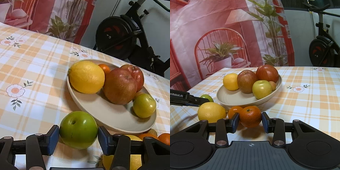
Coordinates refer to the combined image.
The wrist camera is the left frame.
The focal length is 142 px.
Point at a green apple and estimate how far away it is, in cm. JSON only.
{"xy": [78, 129], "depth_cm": 14.0}
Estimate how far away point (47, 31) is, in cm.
72.9
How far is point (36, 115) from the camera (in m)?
0.197
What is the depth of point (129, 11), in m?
1.091
